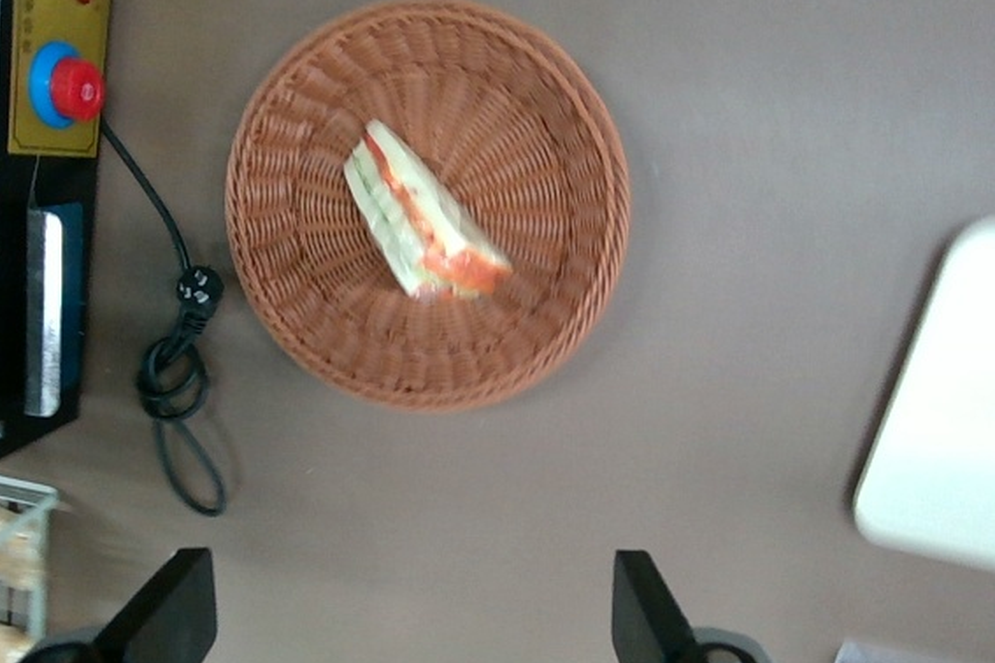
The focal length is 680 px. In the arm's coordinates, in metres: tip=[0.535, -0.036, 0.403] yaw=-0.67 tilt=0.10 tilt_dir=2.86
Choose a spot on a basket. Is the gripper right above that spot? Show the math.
Basket: pixel (502, 114)
Where the gripper would land: (495, 309)
Error right in the picture ≈ 0.007 m
Error up in the picture ≈ 0.147 m
Picture right, in the arm's axes = (cos(yaw), sin(yaw)) = (cos(-0.67), sin(-0.67)) = (0.784, -0.621)
Picture up, in the arm's axes = (-sin(yaw), cos(yaw)) = (0.621, 0.784)
Move = error right × picture right + error up × picture up = 0.007 × (0.784, -0.621) + 0.147 × (0.621, 0.784) = (0.097, 0.111) m
Goal = tip + move = (0.535, -0.036) + (0.097, 0.111) = (0.632, 0.075) m
Length of the move = √(0.097² + 0.111²) = 0.147 m
Lined up (within 0.02 m)? 0.147 ≥ 0.02, so no
